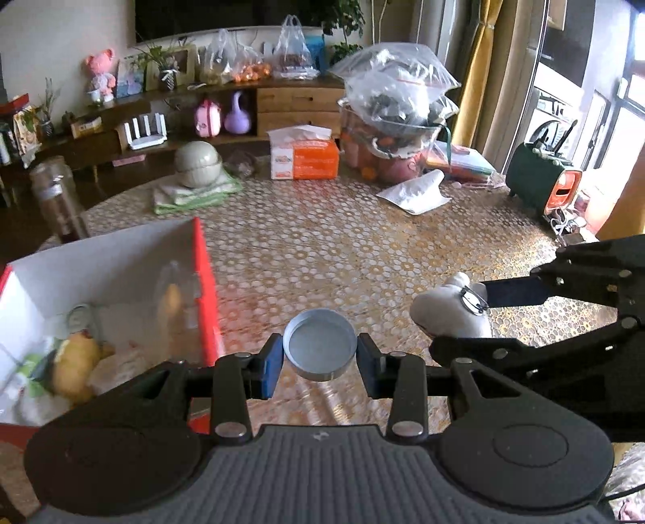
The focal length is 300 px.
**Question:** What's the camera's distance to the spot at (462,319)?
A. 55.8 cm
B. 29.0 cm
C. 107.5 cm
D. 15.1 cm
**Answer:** D

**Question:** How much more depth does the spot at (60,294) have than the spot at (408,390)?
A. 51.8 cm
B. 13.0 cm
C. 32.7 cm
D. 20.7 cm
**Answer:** D

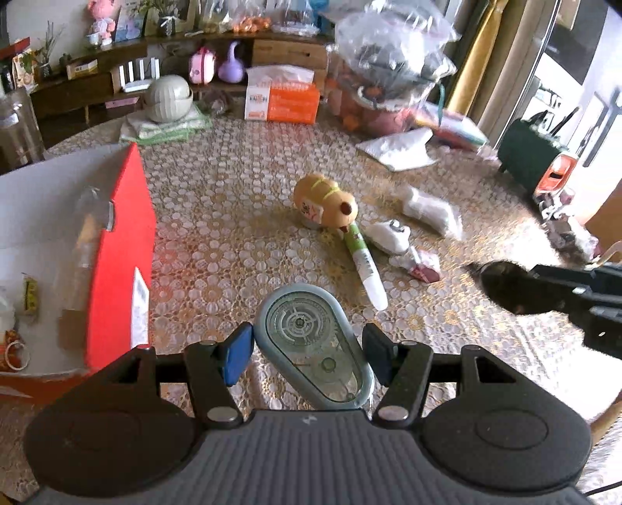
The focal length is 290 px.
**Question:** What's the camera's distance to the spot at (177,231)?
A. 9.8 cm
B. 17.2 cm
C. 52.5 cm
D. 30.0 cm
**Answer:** D

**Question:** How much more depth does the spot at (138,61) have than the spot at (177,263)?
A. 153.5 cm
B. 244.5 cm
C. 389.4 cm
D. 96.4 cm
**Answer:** D

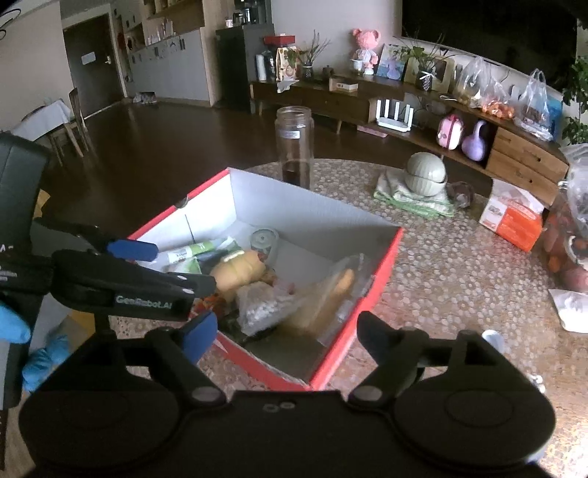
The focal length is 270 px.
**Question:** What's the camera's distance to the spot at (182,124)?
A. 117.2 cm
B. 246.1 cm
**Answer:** B

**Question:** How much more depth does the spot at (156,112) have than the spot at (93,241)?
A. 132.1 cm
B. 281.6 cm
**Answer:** B

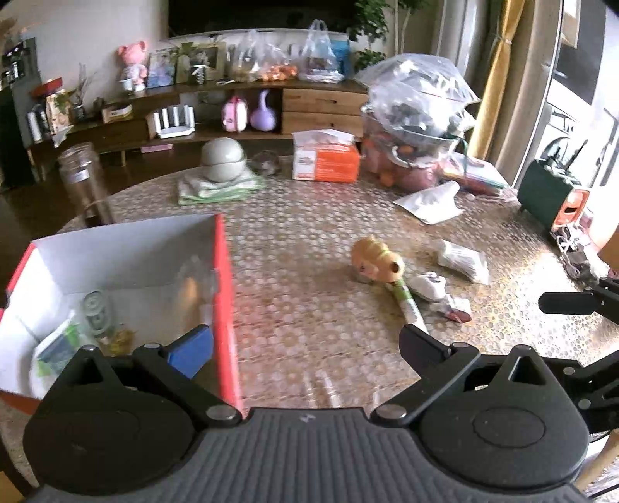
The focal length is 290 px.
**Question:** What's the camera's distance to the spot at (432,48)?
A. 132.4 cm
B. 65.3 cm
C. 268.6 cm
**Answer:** A

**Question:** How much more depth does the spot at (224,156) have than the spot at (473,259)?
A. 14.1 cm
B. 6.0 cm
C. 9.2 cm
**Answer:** C

